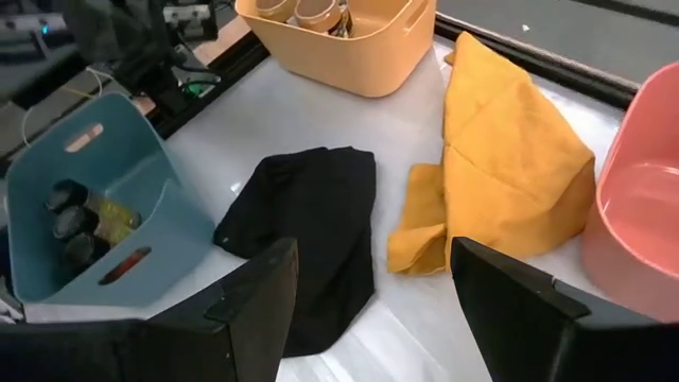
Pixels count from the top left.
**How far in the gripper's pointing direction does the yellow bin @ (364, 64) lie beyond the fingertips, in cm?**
roughly 35.7 centimeters

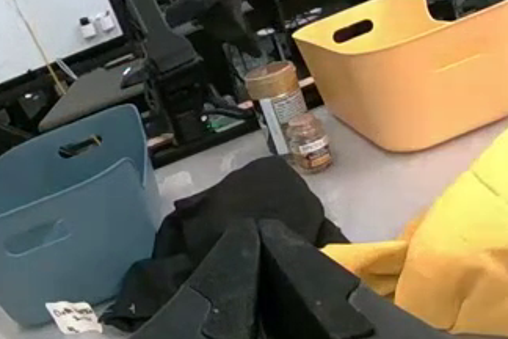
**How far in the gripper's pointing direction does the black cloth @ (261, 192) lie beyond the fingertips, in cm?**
roughly 30.5 centimeters

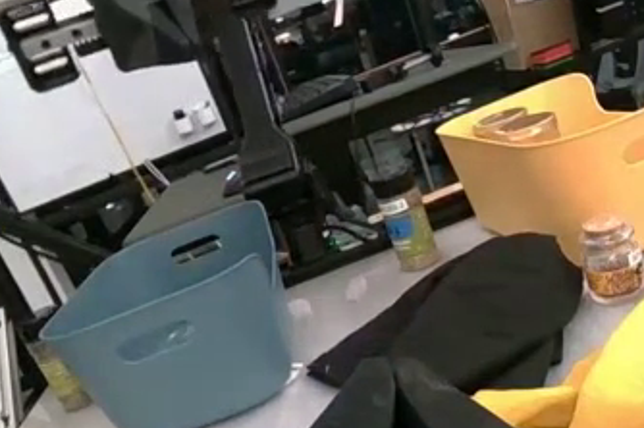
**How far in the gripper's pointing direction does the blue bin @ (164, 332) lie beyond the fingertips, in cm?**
roughly 32.4 centimeters

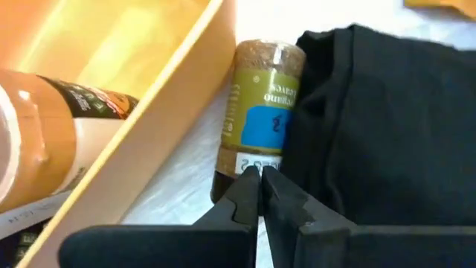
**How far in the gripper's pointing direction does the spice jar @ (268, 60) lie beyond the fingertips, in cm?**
roughly 5.0 centimeters

